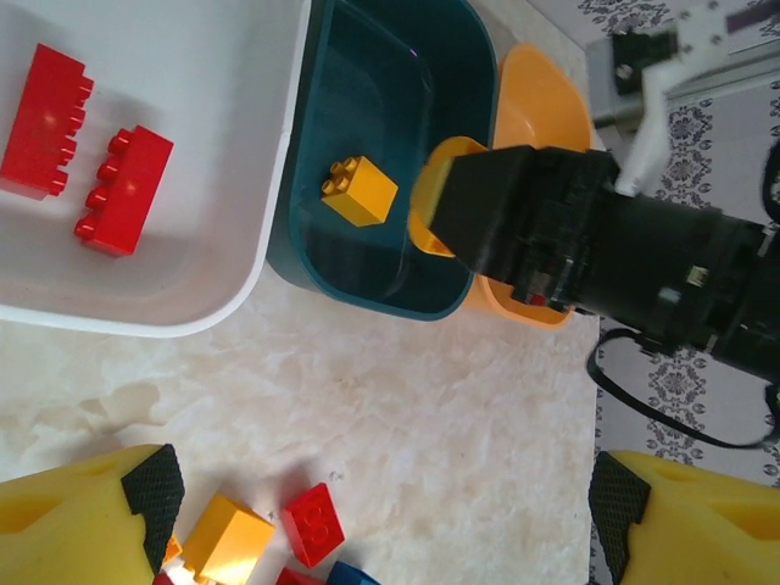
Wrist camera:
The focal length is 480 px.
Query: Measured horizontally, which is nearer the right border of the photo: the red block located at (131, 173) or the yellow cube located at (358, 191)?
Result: The yellow cube
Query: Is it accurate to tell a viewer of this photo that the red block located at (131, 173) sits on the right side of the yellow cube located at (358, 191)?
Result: No
